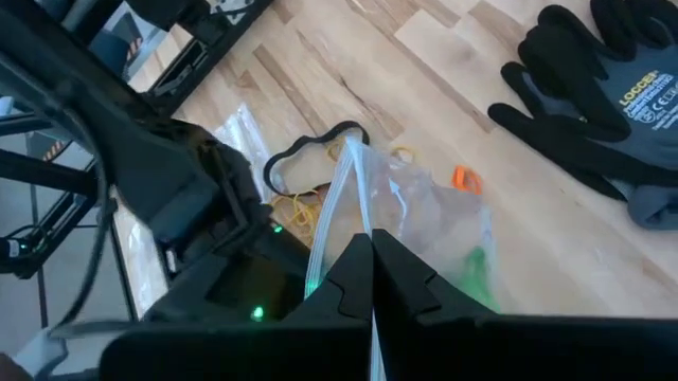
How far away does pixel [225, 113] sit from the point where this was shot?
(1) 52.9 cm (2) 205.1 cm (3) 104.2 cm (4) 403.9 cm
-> (1)
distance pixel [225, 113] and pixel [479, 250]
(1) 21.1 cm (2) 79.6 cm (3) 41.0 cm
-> (3)
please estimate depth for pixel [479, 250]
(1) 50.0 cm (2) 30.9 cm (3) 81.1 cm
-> (2)
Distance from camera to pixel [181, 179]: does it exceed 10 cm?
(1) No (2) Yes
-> (2)
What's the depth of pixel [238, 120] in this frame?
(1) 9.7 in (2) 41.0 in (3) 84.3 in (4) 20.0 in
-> (4)
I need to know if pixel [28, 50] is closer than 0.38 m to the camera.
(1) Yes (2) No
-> (1)
